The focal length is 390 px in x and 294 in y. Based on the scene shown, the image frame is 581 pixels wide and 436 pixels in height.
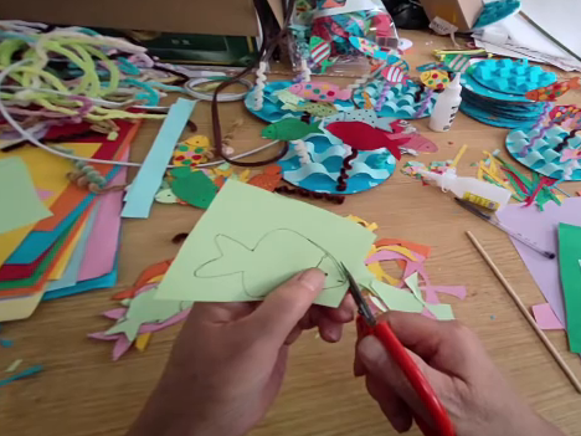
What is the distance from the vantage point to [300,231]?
0.220 m

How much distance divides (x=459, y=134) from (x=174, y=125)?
1.215 ft

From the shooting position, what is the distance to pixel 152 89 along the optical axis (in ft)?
1.835

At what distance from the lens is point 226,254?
21.6cm

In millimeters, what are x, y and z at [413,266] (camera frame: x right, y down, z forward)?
(115, 63, 373)

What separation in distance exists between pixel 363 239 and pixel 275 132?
0.787 feet

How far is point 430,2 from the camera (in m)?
0.673

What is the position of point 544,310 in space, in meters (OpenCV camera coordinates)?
(0.225, 0.116, 0.327)

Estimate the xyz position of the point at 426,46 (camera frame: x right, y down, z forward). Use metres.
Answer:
(0.261, -0.462, 0.698)

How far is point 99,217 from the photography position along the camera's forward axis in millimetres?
449

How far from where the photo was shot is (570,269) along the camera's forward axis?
0.347m

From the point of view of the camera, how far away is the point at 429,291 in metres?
0.357

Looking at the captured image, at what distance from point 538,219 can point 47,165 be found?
52.9 centimetres

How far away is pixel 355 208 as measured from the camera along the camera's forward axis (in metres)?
0.427

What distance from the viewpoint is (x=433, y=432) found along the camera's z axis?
0.194m
